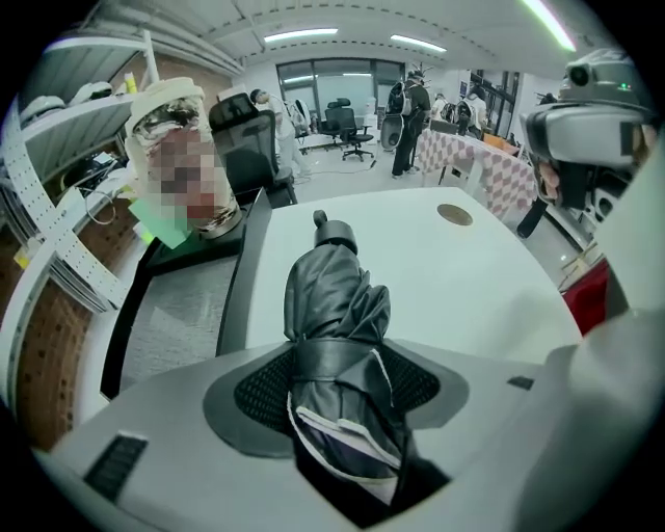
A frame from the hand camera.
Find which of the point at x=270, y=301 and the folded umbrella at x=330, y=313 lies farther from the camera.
point at x=270, y=301
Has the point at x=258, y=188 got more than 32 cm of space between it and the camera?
nope
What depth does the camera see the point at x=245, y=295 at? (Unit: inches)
5.1
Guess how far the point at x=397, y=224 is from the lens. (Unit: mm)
195
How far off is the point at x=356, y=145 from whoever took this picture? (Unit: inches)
106.5
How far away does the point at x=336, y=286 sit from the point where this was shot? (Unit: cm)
10.1
